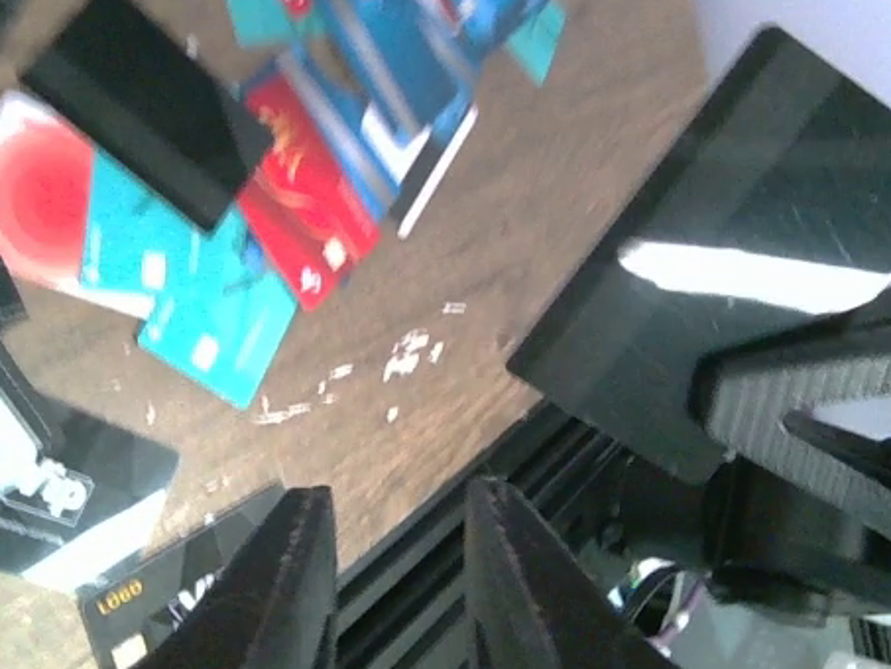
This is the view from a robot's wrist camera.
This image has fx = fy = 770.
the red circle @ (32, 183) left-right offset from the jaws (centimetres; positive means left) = 12.1
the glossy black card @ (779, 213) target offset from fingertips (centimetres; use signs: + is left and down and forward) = -7.4, -1.5, 6.8
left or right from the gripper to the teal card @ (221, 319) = left
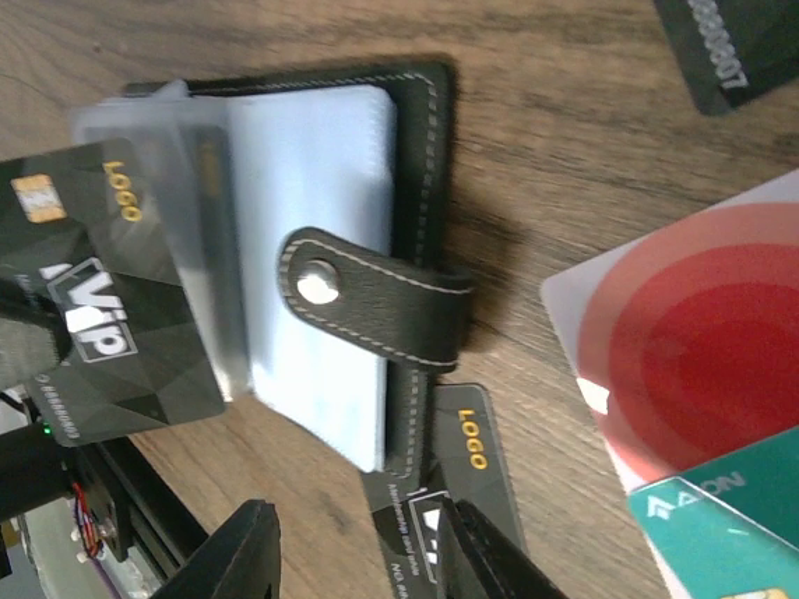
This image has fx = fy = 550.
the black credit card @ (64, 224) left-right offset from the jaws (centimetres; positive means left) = 7.8
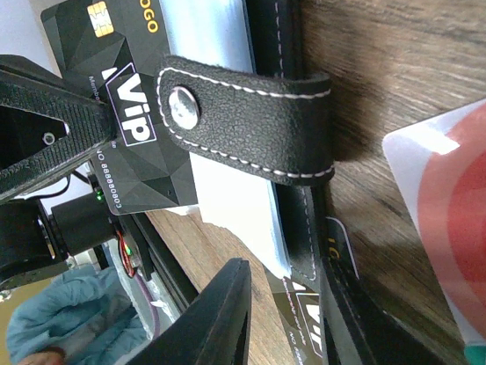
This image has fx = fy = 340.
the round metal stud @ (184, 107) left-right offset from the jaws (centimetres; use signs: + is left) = 2.3
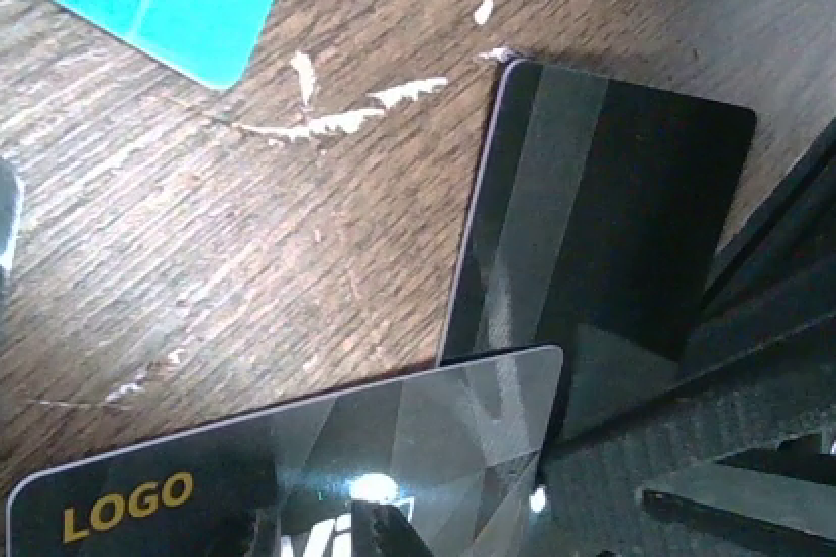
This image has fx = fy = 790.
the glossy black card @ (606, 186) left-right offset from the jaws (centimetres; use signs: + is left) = -4.7
